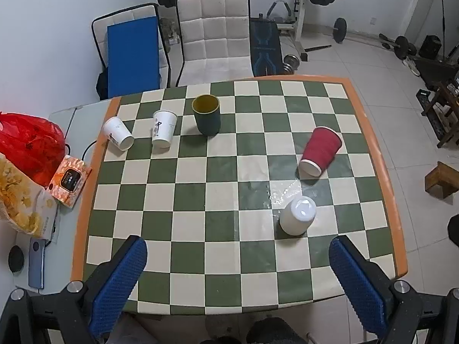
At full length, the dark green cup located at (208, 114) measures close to 11.5 cm.
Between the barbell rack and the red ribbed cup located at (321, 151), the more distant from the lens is the barbell rack.
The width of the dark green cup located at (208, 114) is 6.4 cm.
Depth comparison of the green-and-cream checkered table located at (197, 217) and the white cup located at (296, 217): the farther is the green-and-cream checkered table.
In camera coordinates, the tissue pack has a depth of 53.1 cm.
